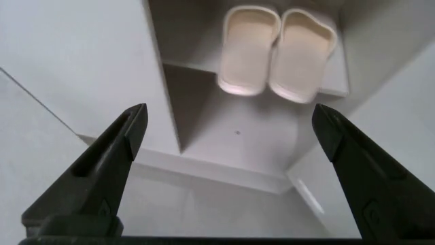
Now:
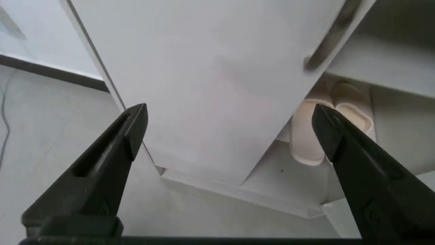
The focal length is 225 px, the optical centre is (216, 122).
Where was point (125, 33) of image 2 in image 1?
out of view
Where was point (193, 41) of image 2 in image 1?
out of view
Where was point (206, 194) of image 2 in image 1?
[152, 173]
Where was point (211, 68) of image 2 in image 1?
out of view
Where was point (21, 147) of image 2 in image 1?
out of view
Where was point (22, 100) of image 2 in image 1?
out of view
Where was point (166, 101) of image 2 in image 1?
out of view
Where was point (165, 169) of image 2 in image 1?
hidden
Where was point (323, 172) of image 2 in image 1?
[290, 130]
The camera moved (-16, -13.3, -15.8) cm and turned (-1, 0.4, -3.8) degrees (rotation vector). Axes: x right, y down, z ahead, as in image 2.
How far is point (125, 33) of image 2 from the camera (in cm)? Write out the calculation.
In image 1: out of view, so can't triangulate
Depth by eye ≈ 25.8 cm
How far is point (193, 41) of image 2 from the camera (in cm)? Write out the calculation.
In image 1: out of view, so can't triangulate
Depth by eye ≈ 24.7 cm
